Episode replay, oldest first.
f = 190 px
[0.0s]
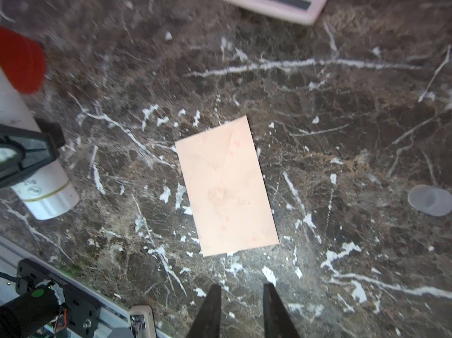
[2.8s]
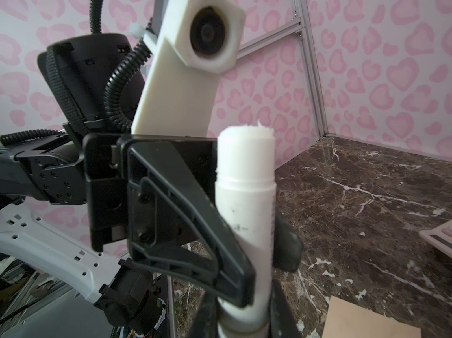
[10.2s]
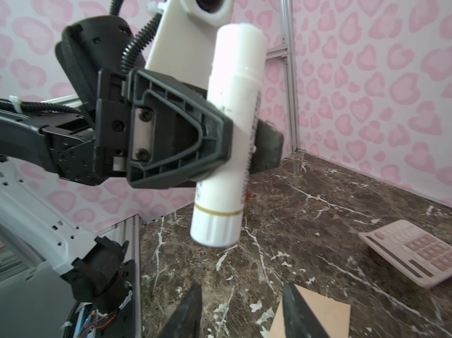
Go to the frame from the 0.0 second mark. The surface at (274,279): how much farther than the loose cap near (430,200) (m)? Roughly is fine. around 0.07 m
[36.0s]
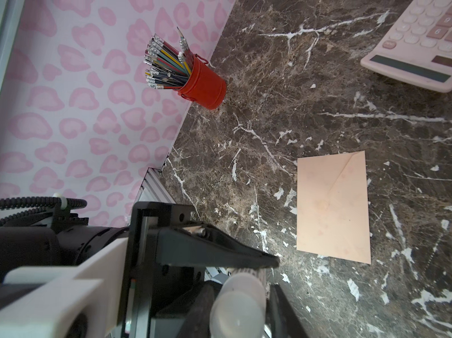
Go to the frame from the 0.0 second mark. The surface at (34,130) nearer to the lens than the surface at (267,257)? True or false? true
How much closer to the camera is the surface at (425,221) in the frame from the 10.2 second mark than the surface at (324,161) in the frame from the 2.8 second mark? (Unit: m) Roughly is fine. 0.21 m
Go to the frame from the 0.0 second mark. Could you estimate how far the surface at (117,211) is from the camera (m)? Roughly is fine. around 0.33 m
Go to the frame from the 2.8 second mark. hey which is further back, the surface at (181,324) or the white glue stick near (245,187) the surface at (181,324)
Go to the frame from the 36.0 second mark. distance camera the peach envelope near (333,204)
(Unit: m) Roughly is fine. around 0.30 m
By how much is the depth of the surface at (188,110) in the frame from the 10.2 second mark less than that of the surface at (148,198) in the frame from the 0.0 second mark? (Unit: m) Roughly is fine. 0.22 m
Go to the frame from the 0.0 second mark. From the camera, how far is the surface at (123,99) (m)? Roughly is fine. around 0.31 m
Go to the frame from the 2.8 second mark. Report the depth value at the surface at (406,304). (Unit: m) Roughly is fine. around 0.26 m
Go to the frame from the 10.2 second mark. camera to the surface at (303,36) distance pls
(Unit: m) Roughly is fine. around 0.67 m
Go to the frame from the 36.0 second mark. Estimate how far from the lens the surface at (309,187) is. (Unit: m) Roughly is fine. around 0.34 m
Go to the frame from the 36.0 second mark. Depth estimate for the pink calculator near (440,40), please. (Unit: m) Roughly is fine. around 0.23 m
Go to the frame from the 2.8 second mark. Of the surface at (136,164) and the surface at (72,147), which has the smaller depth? the surface at (136,164)
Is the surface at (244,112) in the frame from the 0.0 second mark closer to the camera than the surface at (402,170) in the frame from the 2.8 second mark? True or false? true
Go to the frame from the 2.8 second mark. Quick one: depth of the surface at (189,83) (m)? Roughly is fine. around 0.12 m
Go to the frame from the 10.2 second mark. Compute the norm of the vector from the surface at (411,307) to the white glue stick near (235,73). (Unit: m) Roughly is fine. around 0.44 m
